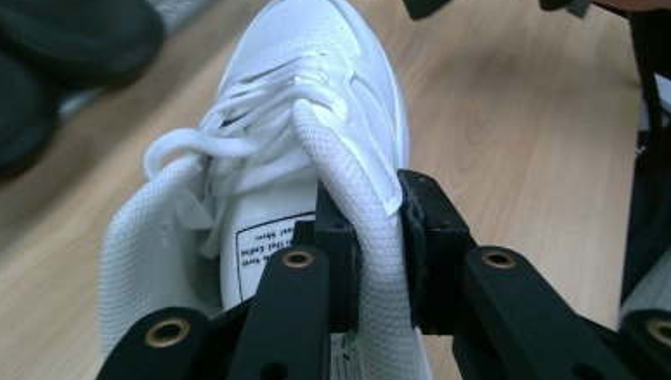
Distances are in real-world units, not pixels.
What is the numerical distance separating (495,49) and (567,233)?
0.18 m

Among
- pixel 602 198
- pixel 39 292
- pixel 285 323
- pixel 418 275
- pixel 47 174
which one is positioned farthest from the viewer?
pixel 602 198

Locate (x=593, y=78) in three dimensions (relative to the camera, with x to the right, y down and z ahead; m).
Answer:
(0.243, -0.104, 0.352)

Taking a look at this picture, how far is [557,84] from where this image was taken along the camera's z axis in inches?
13.39

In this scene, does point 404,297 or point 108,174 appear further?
point 108,174

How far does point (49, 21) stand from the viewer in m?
0.24

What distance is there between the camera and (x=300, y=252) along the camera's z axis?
0.249ft

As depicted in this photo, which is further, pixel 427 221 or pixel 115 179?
pixel 115 179

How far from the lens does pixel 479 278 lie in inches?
2.69

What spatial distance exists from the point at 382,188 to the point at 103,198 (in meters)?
0.20

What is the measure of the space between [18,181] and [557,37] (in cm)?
46.2

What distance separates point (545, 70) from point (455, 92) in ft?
0.34

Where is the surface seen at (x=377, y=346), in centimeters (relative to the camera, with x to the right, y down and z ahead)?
(0.9, 3.5, 8.3)

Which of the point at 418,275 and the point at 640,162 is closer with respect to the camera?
the point at 418,275

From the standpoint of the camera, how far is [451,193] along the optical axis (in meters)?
0.26

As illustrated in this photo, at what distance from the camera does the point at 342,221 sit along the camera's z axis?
85 millimetres

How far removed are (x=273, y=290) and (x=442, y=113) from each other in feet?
0.87

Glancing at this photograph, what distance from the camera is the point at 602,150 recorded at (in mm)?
308

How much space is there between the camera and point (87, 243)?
0.21 m

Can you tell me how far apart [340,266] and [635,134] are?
1.186ft

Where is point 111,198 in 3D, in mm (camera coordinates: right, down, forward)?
(-134, 5, 225)

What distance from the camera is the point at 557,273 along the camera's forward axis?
0.807ft

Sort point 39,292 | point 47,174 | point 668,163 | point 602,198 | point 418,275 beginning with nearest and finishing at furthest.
1. point 418,275
2. point 39,292
3. point 47,174
4. point 602,198
5. point 668,163
